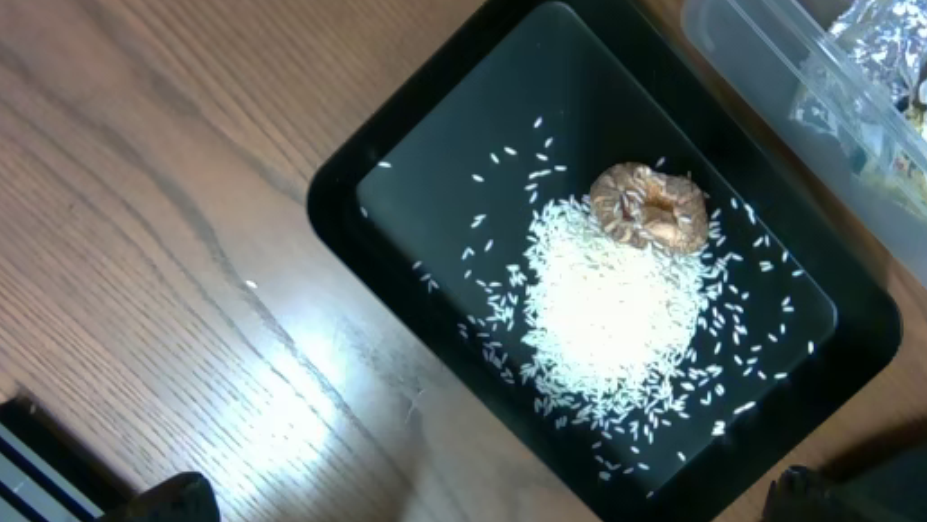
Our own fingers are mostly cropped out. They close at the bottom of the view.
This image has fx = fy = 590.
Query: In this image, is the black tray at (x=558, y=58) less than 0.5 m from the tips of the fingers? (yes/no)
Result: yes
